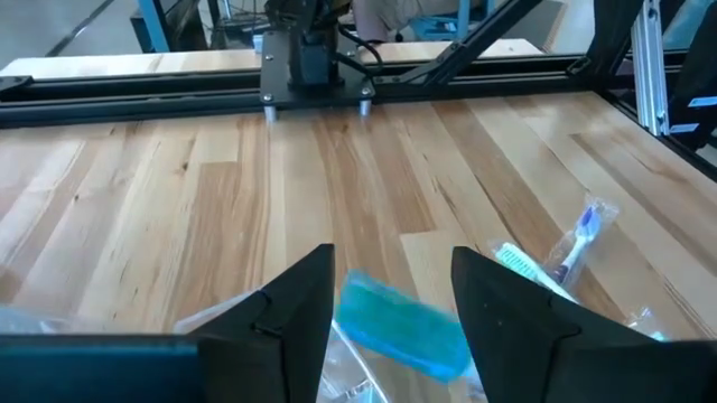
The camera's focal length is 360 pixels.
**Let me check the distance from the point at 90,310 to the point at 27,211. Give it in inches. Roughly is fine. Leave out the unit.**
5

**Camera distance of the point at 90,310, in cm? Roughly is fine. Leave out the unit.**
22

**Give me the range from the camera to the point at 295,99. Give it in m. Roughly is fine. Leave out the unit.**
0.36

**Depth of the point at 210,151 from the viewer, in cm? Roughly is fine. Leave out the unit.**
34

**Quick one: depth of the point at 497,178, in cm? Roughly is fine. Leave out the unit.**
32

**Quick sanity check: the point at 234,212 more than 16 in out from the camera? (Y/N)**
N.

